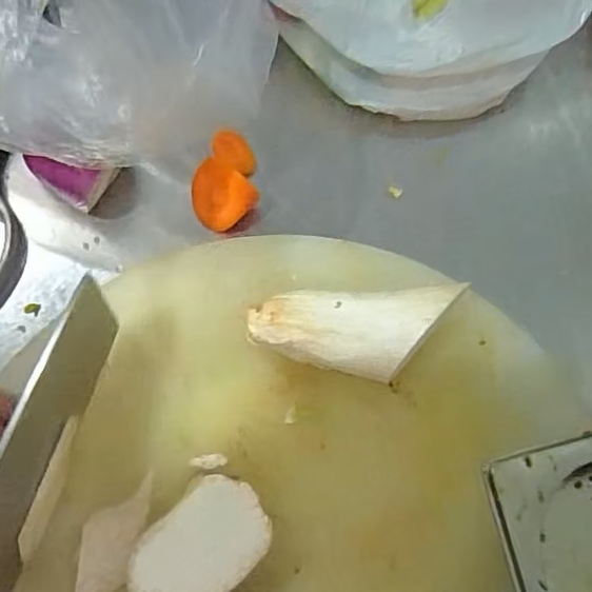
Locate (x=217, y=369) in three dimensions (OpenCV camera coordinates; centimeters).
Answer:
(-5.0, 4.6, 39.3)

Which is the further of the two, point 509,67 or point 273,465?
point 509,67

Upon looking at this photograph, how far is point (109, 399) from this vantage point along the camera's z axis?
38.1 cm

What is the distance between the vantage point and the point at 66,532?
1.145 feet

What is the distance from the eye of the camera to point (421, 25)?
1.509 feet

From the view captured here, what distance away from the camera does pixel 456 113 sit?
495 millimetres

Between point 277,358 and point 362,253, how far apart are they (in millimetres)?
93

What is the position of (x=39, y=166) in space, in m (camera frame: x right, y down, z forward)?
(-0.169, -0.085, 0.410)

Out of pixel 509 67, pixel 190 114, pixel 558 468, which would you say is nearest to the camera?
pixel 558 468

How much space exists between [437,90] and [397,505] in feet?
1.01

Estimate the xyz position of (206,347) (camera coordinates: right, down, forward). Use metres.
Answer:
(-0.057, 0.033, 0.397)

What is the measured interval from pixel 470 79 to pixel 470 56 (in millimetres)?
20

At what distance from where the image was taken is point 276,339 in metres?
0.36

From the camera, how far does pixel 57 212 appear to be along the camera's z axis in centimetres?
45.6

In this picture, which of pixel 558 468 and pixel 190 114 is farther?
pixel 190 114

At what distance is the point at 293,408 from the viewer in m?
0.39

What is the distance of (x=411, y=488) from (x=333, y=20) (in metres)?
0.31

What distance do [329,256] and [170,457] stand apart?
0.537 ft

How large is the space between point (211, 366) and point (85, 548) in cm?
12.4

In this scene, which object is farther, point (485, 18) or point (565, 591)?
point (485, 18)

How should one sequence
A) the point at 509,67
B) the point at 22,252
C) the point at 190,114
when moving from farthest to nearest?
the point at 509,67
the point at 22,252
the point at 190,114

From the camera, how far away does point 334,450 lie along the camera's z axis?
14.81 inches

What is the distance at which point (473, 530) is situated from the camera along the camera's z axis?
1.162 feet
